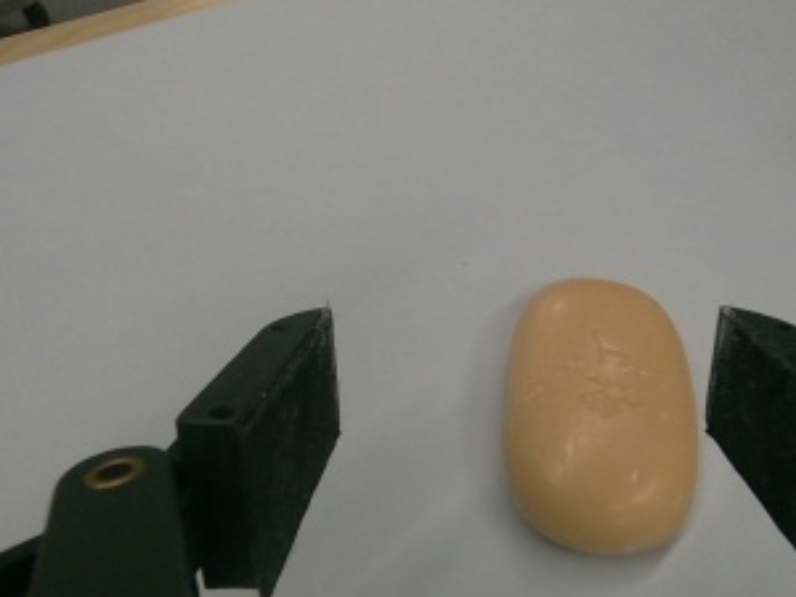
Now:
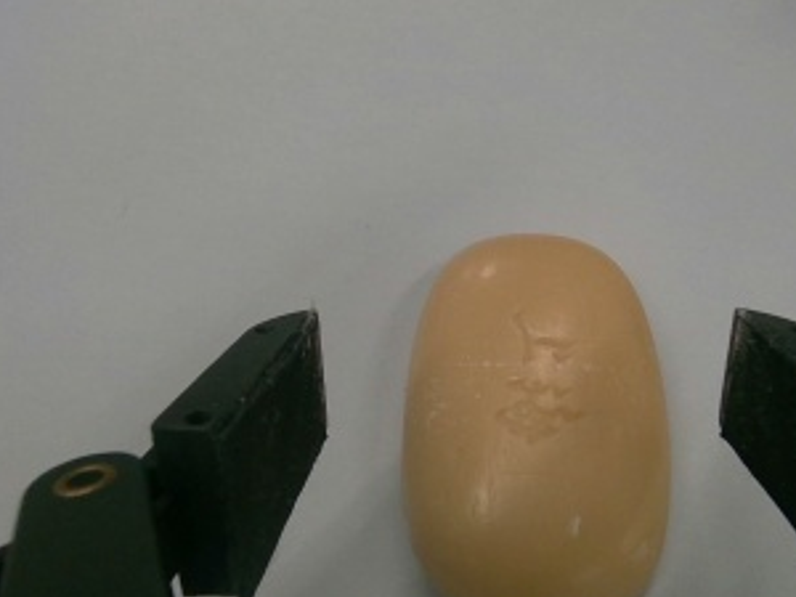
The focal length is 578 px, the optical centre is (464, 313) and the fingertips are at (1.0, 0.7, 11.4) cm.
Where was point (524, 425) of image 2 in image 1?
[598, 406]
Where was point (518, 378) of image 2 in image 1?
[594, 375]
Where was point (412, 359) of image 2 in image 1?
[510, 358]
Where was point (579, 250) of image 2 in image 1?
[635, 292]
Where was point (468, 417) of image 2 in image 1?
[558, 398]
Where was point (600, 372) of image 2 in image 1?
[653, 377]
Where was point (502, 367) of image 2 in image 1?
[583, 367]
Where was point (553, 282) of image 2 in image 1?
[617, 312]
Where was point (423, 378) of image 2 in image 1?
[521, 370]
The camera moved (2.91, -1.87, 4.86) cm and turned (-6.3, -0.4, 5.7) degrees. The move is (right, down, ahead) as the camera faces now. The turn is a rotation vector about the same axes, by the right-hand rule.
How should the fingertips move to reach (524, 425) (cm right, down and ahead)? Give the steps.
Same point in image 1: (598, 406)
Lens distortion: small
With the camera's turn undone = (598, 406) rotated by (6.3, 0.4, -5.7) degrees = (606, 328)
Shift in y = 328 - 425 = -97 px
Pixels from centre = 328 - 313 = 15 px
Depth = (focal length * move down - pixels from centre * move ahead) / shift = (578 * (-1.87) - 15 * 4.86) / (-97) = (-1080.86 - 72.9) / (-97) = -1153.76 / (-97) = 11.9 cm
Right of the camera = (x - centre x) * depth / focal length = (524 - 464) * 11.9 / 578 = 1.2 cm
Down from the camera = (y - centre y) * depth / focal length = (425 - 313) * 11.9 / 578 = 2.3 cm
From the fingertips = (right, down, depth) - fingertips = (1.2, 2.3, 11.9) - (1.0, 0.7, 11.4) = (0.2, 1.6, 0.5) cm
Between the fingers? maybe
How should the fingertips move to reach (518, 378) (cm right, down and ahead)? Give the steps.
Same point in image 1: (594, 375)
Lens distortion: small
With the camera's turn undone = (594, 375) rotated by (6.3, 0.4, -5.7) degrees = (600, 298)
Shift in x = 600 - 518 = 82 px
Pixels from centre = 600 - 464 = 136 px
Depth = (focal length * move right - pixels from centre * move ahead) / shift = (578 * 2.91 - 136 * 4.86) / 82 = (1681.98 - 660.96) / 82 = 1021.02 / 82 = 12.5 cm
Right of the camera = (x - centre x) * depth / focal length = (518 - 464) * 12.5 / 578 = 1.2 cm
Down from the camera = (y - centre y) * depth / focal length = (378 - 313) * 12.5 / 578 = 1.4 cm
From the fingertips = (right, down, depth) - fingertips = (1.2, 1.4, 12.5) - (1.0, 0.7, 11.4) = (0.2, 0.7, 1.1) cm
Between the fingers? maybe
